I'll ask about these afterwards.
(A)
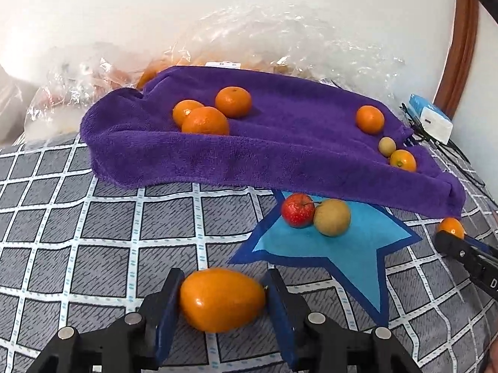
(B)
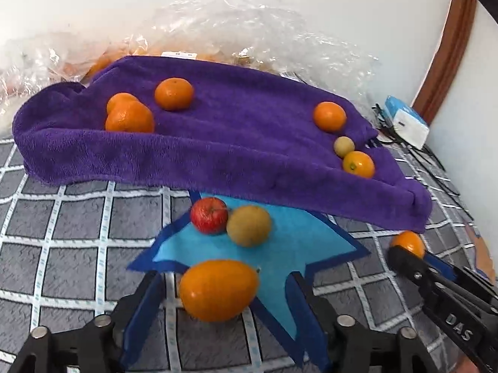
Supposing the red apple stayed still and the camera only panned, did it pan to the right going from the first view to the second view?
yes

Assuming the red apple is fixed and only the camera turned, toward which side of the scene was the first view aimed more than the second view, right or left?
left

